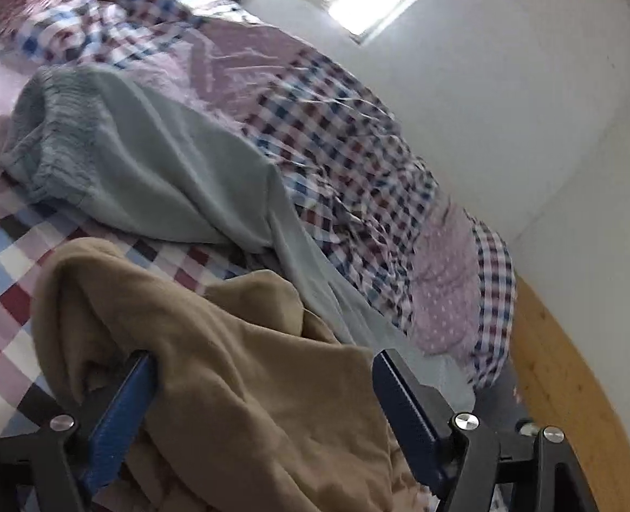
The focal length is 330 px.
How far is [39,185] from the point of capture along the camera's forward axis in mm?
199

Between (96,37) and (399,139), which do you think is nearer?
(96,37)

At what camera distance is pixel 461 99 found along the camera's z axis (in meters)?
1.13

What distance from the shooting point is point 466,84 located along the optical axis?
1102mm

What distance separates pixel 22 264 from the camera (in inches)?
6.27

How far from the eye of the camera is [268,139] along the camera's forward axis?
2.005 feet

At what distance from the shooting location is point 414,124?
1176 mm

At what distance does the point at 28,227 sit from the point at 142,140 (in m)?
0.14

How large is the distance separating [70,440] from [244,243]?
0.33 metres

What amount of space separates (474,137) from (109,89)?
133.9cm

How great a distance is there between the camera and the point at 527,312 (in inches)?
45.42

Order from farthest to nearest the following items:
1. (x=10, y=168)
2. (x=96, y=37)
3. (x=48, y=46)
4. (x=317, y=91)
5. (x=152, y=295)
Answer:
(x=317, y=91)
(x=96, y=37)
(x=48, y=46)
(x=10, y=168)
(x=152, y=295)

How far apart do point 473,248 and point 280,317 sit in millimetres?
768

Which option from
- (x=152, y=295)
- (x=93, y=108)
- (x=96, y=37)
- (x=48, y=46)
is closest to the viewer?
(x=152, y=295)

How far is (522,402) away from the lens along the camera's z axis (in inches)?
32.77

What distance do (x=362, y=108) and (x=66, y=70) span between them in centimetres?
68.9

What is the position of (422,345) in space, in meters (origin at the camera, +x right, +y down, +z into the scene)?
(0.257, 0.203, 0.734)

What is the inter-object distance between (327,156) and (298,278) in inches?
16.11

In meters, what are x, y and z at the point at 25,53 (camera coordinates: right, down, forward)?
(-0.416, -0.319, 0.285)

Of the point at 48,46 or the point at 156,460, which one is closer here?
the point at 156,460

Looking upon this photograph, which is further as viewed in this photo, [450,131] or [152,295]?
[450,131]

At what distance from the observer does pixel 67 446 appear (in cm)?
5.1

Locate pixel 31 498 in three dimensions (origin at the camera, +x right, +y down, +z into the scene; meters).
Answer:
(-0.120, 0.109, 0.075)
